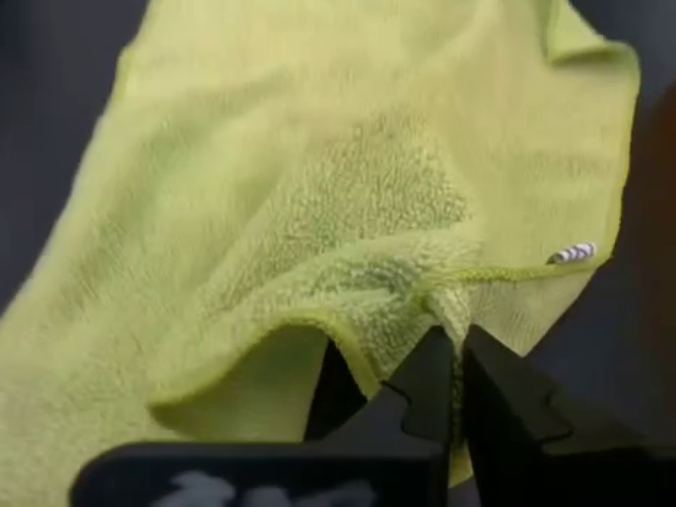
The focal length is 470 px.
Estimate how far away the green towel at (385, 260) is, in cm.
16.9
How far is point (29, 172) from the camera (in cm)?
18.4
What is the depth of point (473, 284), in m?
0.133
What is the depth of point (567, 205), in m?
0.198
